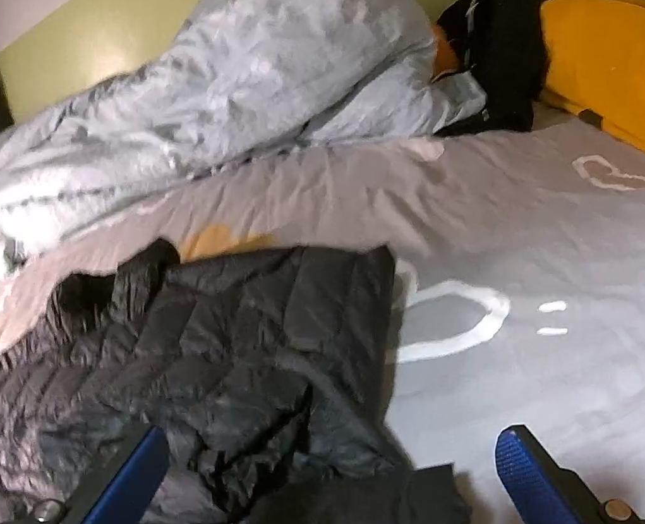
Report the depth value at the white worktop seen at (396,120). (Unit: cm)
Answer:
No white worktop in view, so I can't say.
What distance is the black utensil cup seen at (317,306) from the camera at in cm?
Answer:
I can't find the black utensil cup in this picture.
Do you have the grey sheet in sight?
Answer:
Yes.
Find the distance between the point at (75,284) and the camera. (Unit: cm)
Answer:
36.7 centimeters.
